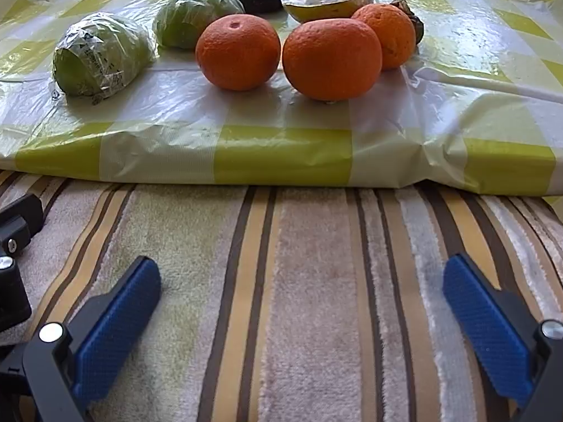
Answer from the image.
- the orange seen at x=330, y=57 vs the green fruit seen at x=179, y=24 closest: The orange.
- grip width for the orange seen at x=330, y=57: 4.3 centimeters.
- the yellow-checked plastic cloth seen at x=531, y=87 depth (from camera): 18.6 centimeters.
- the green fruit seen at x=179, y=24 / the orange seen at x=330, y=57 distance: 10.2 centimeters.
